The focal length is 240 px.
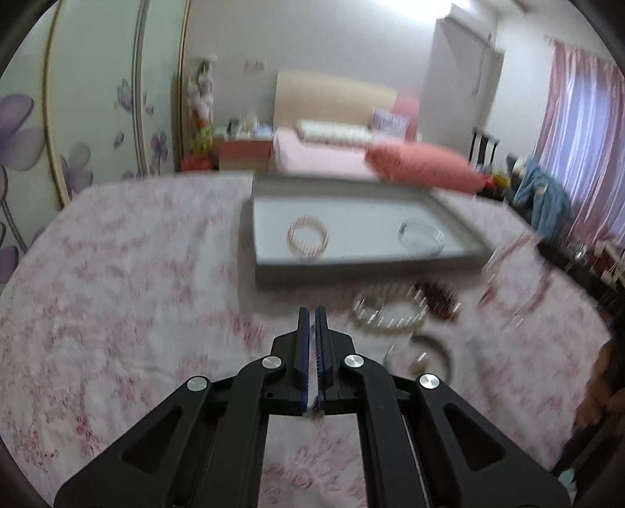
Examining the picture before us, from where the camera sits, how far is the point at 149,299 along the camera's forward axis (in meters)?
0.18

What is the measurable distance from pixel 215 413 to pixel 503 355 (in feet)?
0.89

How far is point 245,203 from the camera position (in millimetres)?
339

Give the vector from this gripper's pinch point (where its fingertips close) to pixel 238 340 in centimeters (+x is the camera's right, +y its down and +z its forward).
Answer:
(-5.7, 3.3, 4.4)

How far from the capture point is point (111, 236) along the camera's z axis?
242 millimetres

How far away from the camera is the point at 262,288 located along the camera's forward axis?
0.703 ft

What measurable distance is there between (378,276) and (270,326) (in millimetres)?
117

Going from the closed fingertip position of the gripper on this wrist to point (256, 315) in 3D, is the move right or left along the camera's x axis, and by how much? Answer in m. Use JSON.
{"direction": "left", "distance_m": 0.046}

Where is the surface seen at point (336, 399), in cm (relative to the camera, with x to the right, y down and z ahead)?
(0.7, 4.2, 6.1)

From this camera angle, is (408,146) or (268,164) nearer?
(408,146)

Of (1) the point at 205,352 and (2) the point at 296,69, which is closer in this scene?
(1) the point at 205,352

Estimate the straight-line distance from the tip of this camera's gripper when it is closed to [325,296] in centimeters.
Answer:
9.5

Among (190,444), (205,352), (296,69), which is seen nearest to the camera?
(190,444)

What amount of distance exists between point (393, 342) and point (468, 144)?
10.923 ft

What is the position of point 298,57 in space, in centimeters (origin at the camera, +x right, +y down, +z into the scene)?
(-11.8, -173.8, 160.3)

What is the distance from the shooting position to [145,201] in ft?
1.03

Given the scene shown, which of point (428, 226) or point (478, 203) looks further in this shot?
point (478, 203)

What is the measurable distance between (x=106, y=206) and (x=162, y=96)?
5.289ft

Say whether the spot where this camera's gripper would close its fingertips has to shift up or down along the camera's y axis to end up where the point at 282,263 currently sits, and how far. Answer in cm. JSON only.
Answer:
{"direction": "up", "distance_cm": 2.7}

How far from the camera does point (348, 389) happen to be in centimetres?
6.5

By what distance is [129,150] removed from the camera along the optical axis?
1000mm

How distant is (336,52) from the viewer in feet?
5.30

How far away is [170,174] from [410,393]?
2169 millimetres

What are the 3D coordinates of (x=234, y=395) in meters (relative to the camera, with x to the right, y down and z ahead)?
(-0.021, 0.039, 0.056)

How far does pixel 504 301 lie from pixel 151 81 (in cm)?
193.0

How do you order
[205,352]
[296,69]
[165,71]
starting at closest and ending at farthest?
[205,352] → [165,71] → [296,69]

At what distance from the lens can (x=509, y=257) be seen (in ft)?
1.10
